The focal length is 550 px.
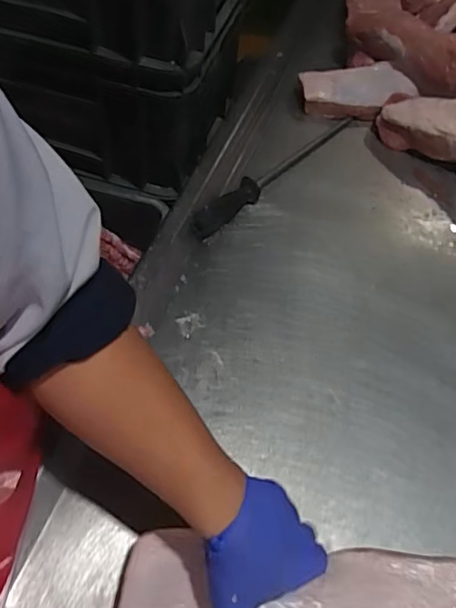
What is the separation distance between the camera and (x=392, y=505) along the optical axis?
1.994ft

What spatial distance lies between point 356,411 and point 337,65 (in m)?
0.68

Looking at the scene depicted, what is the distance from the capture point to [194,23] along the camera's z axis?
0.69 m

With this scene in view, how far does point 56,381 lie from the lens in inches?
16.11

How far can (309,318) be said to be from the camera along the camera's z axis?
2.380 feet

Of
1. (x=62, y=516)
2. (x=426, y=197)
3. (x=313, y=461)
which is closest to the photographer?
(x=62, y=516)

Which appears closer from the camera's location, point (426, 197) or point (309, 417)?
point (309, 417)

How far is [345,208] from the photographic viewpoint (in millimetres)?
827

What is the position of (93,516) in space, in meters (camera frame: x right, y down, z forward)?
(-0.132, 0.202, 0.579)

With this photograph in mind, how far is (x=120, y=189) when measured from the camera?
903 millimetres

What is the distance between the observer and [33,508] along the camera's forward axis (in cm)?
57.0

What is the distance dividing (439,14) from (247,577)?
1.14 metres

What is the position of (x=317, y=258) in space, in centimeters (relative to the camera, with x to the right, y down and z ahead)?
(12.6, -6.9, 77.3)

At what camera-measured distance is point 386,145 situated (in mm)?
927

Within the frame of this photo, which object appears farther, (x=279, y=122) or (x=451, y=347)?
(x=279, y=122)

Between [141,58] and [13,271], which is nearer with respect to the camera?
[13,271]

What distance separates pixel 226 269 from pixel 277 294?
0.253ft

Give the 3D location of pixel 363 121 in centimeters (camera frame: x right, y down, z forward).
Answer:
(24.5, -33.1, 95.1)

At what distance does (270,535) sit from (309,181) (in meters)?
0.54

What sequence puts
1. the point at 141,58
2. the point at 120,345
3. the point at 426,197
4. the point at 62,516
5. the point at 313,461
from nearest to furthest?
the point at 120,345 → the point at 62,516 → the point at 313,461 → the point at 141,58 → the point at 426,197

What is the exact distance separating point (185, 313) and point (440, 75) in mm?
618

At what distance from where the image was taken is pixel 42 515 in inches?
22.46

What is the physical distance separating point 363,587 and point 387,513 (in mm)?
108
